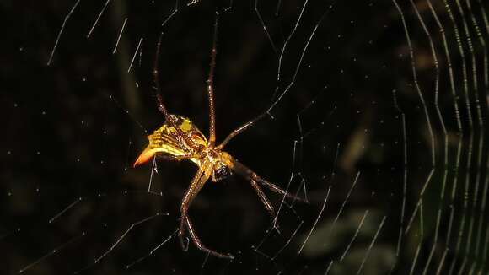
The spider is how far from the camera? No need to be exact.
~96 mm
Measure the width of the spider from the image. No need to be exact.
~17 mm
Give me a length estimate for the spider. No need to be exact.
~28 mm
